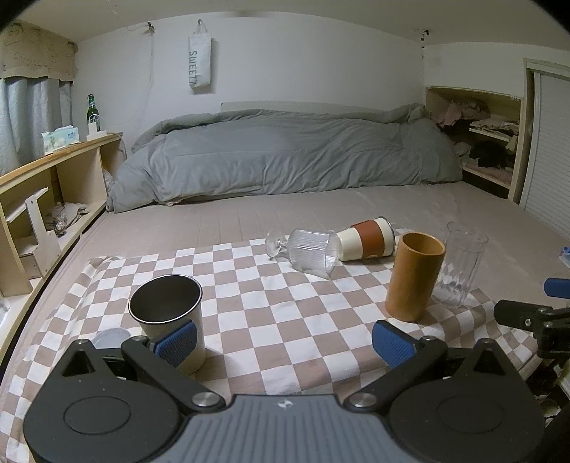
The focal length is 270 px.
Query: what is distance of the surface at <316, 200> to the camera
Use cm.
Result: Around 102.2 cm.
Query: what is distance of the surface at <295, 192> to the camera
Use cm.
Result: Around 110.7 cm.
Query: what is distance of the surface at <298, 165> to the camera
Use cm.
Result: Around 109.0 cm.
Query: what is distance of the surface at <92, 215> to the camera
Use cm.
Result: Around 80.1 cm.
Query: what is distance of the surface at <327, 301> to the camera
Use cm.
Result: Around 40.1 cm.
Query: what is distance of the surface at <325, 237> to the camera
Use cm.
Result: Around 44.2 cm.
Query: How far is it from the surface at <327, 301> over to the surface at <295, 192>? Use cm.
Result: Around 78.7 cm.
Query: How far away from the viewer does the surface at <422, 303> sit? Use cm.
Result: Around 33.9 cm.
